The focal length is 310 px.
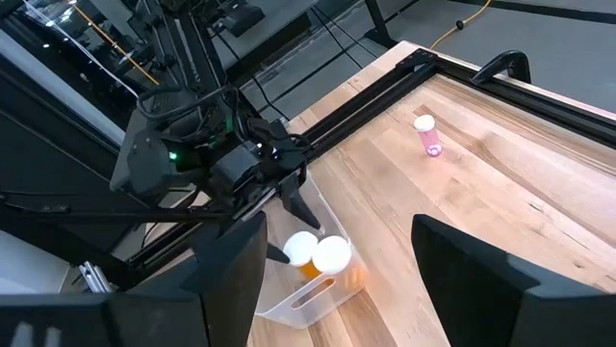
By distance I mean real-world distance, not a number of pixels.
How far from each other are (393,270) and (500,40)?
2155 millimetres

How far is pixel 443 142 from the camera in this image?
476 mm

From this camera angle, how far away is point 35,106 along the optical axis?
8.095 ft

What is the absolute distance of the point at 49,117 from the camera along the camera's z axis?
2534 millimetres

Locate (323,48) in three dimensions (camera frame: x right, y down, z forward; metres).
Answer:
(0.101, -1.290, 3.232)

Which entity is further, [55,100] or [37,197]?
[55,100]

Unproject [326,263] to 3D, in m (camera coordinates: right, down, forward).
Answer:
(0.014, 0.101, 0.349)

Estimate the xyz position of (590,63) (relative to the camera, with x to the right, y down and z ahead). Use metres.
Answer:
(1.363, -0.541, 1.522)

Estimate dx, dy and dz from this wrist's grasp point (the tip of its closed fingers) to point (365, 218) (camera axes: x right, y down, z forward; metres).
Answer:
(0.064, 0.047, 0.346)

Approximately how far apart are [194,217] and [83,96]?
3205 mm

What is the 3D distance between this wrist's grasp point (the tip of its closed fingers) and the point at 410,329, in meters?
0.28

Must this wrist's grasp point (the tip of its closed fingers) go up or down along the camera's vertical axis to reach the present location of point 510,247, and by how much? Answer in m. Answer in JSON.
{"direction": "down", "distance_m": 0.062}

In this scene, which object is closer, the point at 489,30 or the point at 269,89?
the point at 489,30

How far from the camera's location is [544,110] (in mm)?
410

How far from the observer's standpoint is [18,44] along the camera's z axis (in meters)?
2.58

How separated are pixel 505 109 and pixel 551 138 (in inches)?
3.31

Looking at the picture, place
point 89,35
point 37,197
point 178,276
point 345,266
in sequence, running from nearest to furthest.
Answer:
point 178,276 → point 345,266 → point 37,197 → point 89,35

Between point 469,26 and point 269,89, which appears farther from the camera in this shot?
point 269,89

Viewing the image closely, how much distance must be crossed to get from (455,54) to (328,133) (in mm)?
1906

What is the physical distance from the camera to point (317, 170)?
1.914ft

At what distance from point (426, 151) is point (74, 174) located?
2969mm

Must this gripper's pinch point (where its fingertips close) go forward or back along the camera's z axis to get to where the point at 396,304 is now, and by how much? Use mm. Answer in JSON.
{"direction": "forward", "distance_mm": 245}

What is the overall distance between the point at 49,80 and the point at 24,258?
4.957 feet

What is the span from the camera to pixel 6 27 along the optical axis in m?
2.57

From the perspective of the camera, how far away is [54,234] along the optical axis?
0.51 m

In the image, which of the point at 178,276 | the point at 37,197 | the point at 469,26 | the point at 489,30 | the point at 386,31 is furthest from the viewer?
the point at 386,31

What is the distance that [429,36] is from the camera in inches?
95.47
